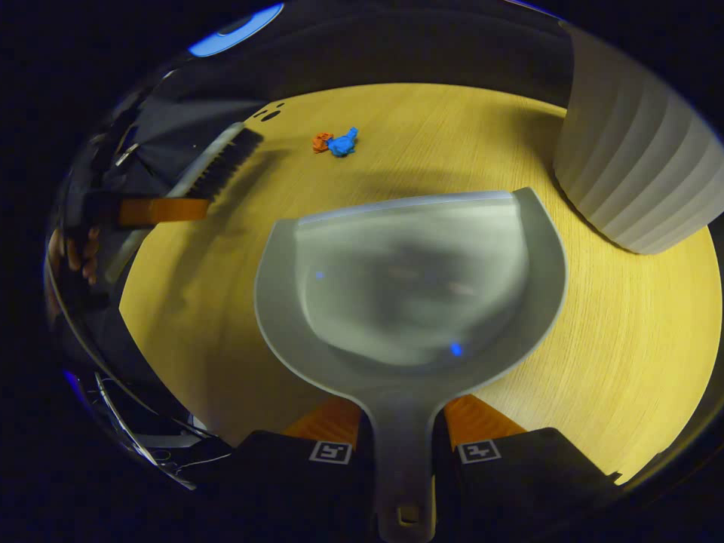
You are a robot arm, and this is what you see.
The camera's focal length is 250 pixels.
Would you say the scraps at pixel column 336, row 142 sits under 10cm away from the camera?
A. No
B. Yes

A

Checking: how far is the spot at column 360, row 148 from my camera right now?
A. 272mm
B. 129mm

A

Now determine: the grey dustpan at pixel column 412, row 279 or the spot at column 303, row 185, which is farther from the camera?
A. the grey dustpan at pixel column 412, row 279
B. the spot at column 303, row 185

B

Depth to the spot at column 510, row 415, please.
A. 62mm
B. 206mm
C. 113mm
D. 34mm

C

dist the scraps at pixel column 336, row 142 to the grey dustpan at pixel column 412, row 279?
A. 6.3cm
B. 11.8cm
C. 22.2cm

C

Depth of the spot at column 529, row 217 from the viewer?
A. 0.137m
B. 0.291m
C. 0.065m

A

